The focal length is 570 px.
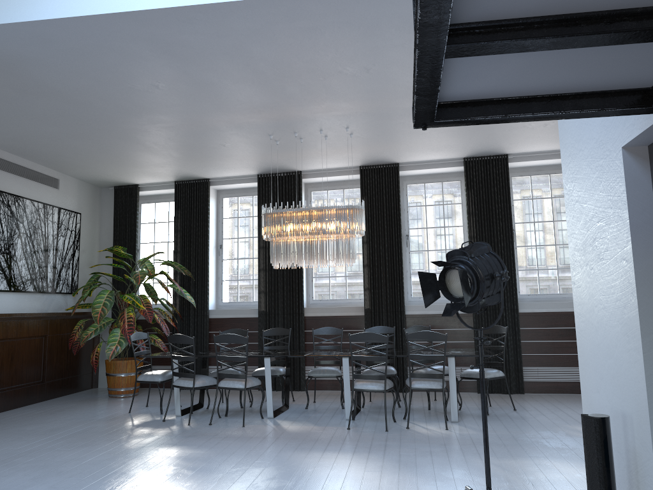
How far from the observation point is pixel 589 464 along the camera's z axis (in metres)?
2.54

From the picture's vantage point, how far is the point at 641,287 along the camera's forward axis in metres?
2.49

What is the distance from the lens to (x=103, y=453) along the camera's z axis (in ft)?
16.1

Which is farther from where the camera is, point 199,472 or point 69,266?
point 69,266

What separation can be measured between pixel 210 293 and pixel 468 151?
455 cm

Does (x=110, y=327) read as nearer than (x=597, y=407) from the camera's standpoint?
No

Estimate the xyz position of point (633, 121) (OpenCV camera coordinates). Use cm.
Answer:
(133, -44, 244)

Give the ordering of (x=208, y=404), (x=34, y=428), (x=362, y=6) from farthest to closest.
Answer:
(x=208, y=404)
(x=34, y=428)
(x=362, y=6)

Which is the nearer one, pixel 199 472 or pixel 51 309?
pixel 199 472

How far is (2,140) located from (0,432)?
3.39 meters

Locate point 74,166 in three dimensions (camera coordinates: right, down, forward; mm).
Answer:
(-3658, -806, 8217)

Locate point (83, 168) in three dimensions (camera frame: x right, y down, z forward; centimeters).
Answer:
(-356, -80, 830)

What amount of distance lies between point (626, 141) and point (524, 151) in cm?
562

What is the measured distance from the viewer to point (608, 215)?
2795mm

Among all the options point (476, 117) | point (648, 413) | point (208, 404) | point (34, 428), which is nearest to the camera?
point (476, 117)

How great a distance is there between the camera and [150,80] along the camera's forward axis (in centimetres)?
521

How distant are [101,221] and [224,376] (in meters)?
4.79

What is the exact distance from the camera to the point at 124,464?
178 inches

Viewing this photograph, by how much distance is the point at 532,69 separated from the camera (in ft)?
6.21

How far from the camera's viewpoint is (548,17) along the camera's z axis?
1.54m

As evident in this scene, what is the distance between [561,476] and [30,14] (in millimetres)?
5034

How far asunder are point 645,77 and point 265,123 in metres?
4.89

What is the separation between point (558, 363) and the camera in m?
7.58
